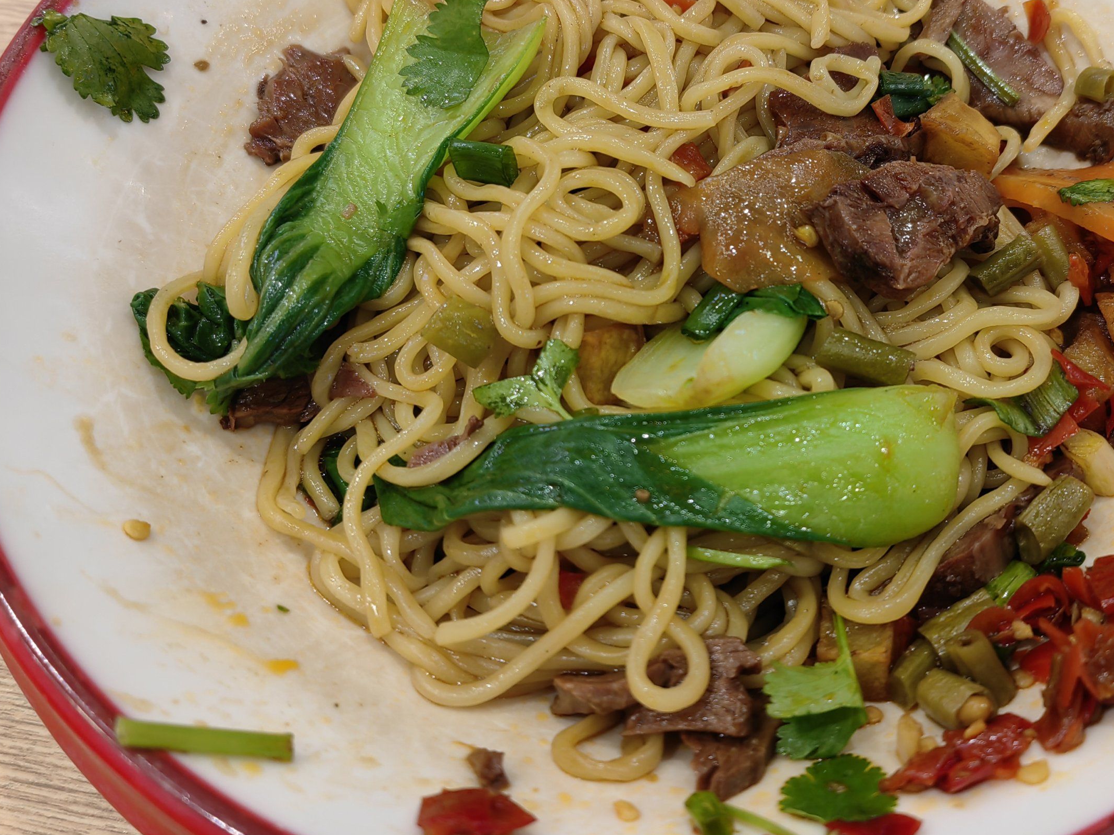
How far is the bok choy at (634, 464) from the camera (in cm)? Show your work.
Edges: (377, 497), (961, 456)
Actual size ~ 8.8 cm
Apparent size = sqrt((961 - 377)**2 + (497 - 456)**2) = 585 px
Focal length ~ 1110 px
Distance = focal length * actual size / apparent size = 1110 * 8.8 / 585 = 16.7 cm
